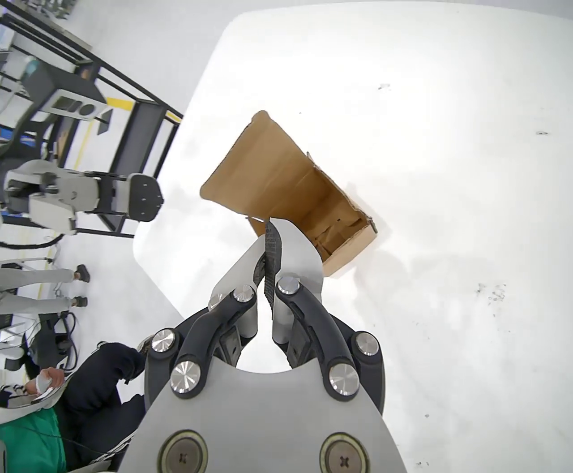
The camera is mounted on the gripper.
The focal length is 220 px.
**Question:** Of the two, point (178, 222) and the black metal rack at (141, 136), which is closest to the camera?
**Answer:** point (178, 222)

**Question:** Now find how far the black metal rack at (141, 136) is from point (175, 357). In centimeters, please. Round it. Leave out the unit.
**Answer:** 137

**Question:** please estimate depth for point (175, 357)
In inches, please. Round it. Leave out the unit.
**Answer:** 3

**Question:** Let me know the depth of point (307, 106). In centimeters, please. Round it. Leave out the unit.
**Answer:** 33

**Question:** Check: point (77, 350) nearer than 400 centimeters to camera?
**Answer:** Yes.

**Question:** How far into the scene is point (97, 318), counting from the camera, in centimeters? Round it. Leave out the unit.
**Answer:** 202

